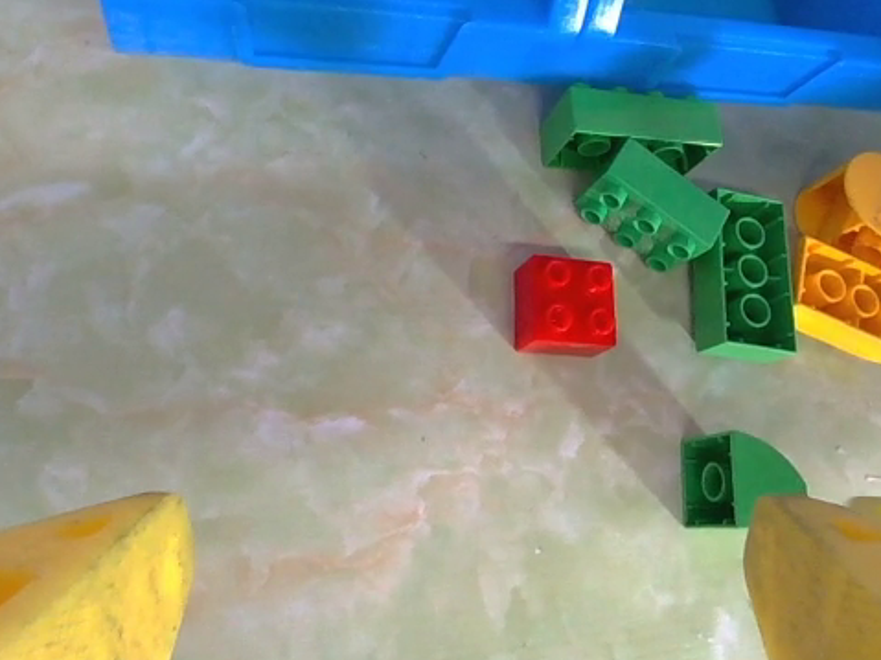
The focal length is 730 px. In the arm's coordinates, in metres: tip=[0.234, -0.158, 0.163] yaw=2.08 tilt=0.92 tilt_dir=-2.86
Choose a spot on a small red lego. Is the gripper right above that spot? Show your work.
Small red lego: at (563, 296)
Going straight down, the gripper lands at: (333, 520)
Gap right in the image ≈ 0.071 m
Gap up in the image ≈ 0.075 m
Image right, in the arm's axes = (cos(yaw), sin(yaw)) = (cos(2.08), sin(2.08)) = (-0.487, 0.873)
Image up, in the arm's axes = (-sin(yaw), cos(yaw)) = (-0.873, -0.487)
Move = gap right × image right + gap up × image up = 0.071 × (-0.487, 0.873) + 0.075 × (-0.873, -0.487) = (-0.100, 0.025) m
Target = tip + move = (0.234, -0.158) + (-0.100, 0.025) = (0.134, -0.133) m
Distance to move = √((-0.100)² + 0.025²) = 0.103 m
Lined up (within 0.02 m)? 0.103 ≥ 0.02, so no
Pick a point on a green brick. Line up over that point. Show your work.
Green brick: at (743, 298)
Going straight down, the gripper lands at: (333, 520)
Gap right in the image ≈ 0.146 m
Gap up in the image ≈ 0.082 m
Image right, in the arm's axes = (cos(yaw), sin(yaw)) = (cos(2.08), sin(2.08)) = (-0.487, 0.873)
Image up, in the arm's axes = (-sin(yaw), cos(yaw)) = (-0.873, -0.487)
Move = gap right × image right + gap up × image up = 0.146 × (-0.487, 0.873) + 0.082 × (-0.873, -0.487) = (-0.143, 0.088) m
Target = tip + move = (0.234, -0.158) + (-0.143, 0.088) = (0.091, -0.070) m
Distance to move = √((-0.143)² + 0.088²) = 0.168 m
Lined up before the move (within 0.02 m)? 0.168 ≥ 0.02, so no
